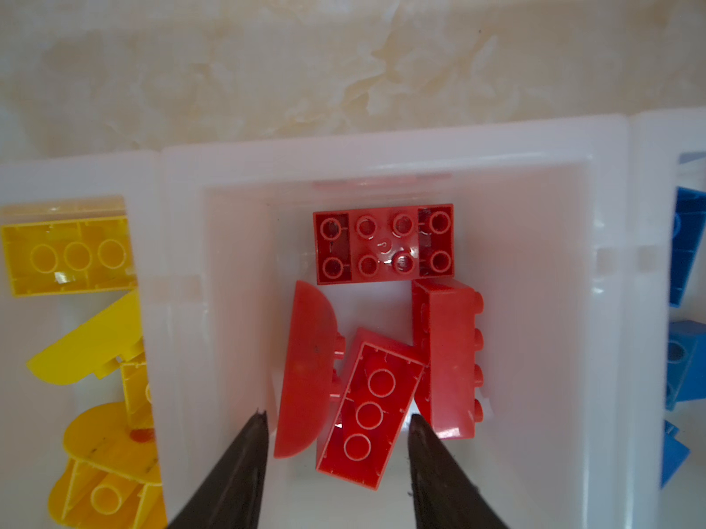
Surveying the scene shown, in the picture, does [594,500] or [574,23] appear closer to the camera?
[594,500]

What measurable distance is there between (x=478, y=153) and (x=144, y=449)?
17.0 cm

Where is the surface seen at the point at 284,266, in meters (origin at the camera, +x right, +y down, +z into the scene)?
(-0.036, 0.001, 0.153)

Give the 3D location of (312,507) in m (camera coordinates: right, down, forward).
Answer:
(-0.021, 0.116, 0.153)

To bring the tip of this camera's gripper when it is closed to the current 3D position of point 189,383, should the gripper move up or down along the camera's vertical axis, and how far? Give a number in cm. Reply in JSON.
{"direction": "up", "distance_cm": 1.8}

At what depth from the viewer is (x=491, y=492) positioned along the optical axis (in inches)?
6.23

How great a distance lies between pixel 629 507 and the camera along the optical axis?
0.09m

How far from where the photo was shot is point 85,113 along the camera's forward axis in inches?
5.67

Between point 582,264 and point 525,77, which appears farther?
point 525,77

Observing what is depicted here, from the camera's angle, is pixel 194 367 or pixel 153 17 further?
pixel 153 17

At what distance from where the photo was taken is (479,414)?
0.14 m

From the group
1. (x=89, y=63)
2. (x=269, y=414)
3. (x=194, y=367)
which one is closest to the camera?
(x=194, y=367)

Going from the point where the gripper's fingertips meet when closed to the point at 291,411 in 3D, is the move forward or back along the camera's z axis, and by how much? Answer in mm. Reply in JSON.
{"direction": "forward", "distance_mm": 21}

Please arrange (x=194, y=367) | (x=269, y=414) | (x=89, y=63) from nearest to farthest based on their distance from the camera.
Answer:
(x=194, y=367) < (x=269, y=414) < (x=89, y=63)

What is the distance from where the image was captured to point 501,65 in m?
0.15

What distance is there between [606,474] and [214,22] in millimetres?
226

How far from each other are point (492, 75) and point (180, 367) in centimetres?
17.8

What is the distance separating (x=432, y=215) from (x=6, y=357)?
196mm

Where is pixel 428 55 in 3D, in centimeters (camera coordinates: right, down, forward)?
(3.7, -9.7, 14.7)

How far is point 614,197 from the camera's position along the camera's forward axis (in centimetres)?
8.1

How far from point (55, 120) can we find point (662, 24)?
30.7cm

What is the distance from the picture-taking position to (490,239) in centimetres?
14.2

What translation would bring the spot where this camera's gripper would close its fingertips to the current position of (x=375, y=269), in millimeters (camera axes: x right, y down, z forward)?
(16, -47, 38)

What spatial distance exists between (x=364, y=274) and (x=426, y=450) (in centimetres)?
6.9

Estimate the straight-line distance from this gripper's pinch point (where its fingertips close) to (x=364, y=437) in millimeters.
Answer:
57

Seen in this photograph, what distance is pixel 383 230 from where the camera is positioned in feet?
0.44

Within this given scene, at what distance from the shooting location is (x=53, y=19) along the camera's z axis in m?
0.14
